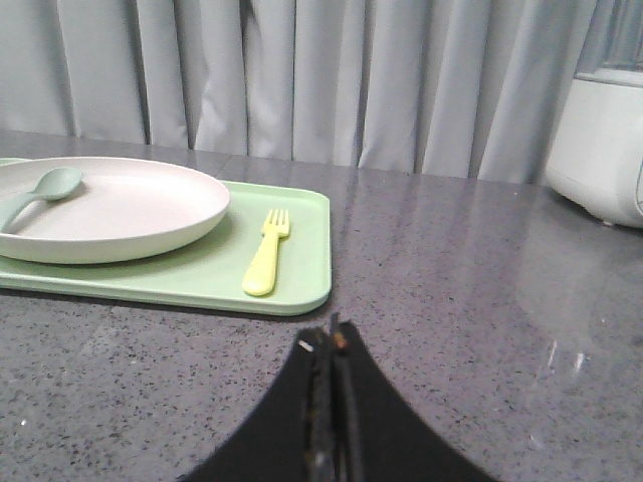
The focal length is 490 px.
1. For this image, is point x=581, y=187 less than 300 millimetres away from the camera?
No.
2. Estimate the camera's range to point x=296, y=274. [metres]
Around 0.382 metres.
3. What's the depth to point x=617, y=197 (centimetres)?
It's about 55.0 centimetres away.
